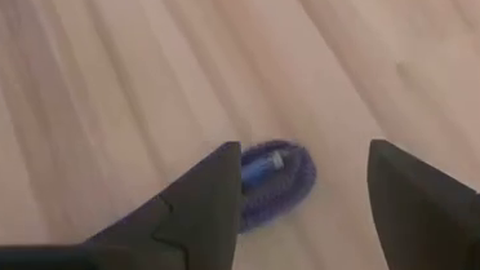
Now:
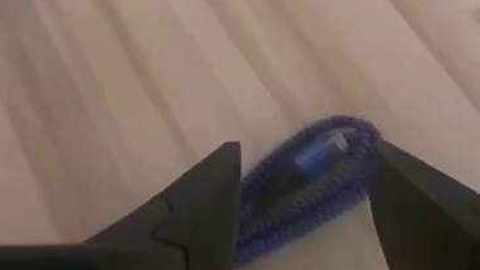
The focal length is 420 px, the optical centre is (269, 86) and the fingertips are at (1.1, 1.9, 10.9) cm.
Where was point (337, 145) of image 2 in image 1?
[274, 163]
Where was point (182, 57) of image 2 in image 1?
[161, 83]
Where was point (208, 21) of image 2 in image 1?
[185, 55]
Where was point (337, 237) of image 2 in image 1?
[270, 237]
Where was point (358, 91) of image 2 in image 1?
[296, 121]
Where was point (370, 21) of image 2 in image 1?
[313, 64]
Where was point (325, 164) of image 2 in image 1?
[264, 178]
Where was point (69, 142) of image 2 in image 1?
[61, 148]
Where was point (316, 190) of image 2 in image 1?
[255, 198]
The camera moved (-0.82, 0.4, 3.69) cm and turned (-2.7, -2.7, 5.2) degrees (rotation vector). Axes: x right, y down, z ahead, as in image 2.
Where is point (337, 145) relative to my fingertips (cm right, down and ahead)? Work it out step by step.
Match in image 1: (274, 163)
Lens distortion: small
Corrected for the turn = (274, 163) rotated by (2.7, 2.7, -5.2) degrees = (300, 141)
Disparity in x = 300 - 337 = -37 px
Pixels from centre = 300 - 269 = 31 px
Depth = (focal length * move right - pixels from centre * move ahead) / disparity = (420 * (-0.82) - 31 * 3.69) / (-37) = (-344.4 - 114.39) / (-37) = -458.79 / (-37) = 12.4 cm
Right of the camera = (x - centre x) * depth / focal length = (337 - 269) * 12.4 / 420 = 2.0 cm
Down from the camera = (y - centre y) * depth / focal length = (145 - 86) * 12.4 / 420 = 1.7 cm
From the fingertips = (right, down, depth) - fingertips = (2.0, 1.7, 12.4) - (1.1, 1.9, 10.9) = (0.9, -0.2, 1.5) cm
Would the fingertips close on that exact spot? maybe
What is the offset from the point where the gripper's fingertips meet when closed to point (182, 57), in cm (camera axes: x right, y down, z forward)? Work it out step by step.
Match in image 1: (161, 83)
Lens distortion: small
Corrected for the turn = (161, 83) rotated by (2.7, 2.7, -5.2) degrees = (181, 72)
Disparity in y = 72 - 57 = 15 px
Pixels from centre = 72 - 86 = -14 px
Depth = (focal length * move down - pixels from centre * move ahead) / disparity = (420 * 0.4 - (-14) * 3.69) / 15 = (168 - (-51.66)) / 15 = 219.66 / 15 = 14.6 cm
Right of the camera = (x - centre x) * depth / focal length = (182 - 269) * 14.6 / 420 = -3.0 cm
Down from the camera = (y - centre y) * depth / focal length = (57 - 86) * 14.6 / 420 = -1.0 cm
From the fingertips = (right, down, depth) - fingertips = (-3.0, -1.0, 14.6) - (1.1, 1.9, 10.9) = (-4.1, -2.9, 3.7) cm
Would the fingertips close on that exact spot? no
